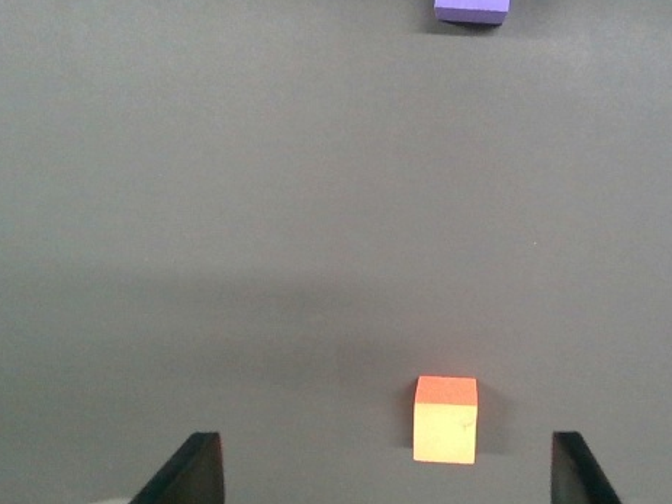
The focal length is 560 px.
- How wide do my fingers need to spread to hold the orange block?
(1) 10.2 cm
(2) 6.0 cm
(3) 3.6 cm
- (2)
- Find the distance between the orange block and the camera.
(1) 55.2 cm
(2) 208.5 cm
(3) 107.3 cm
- (1)
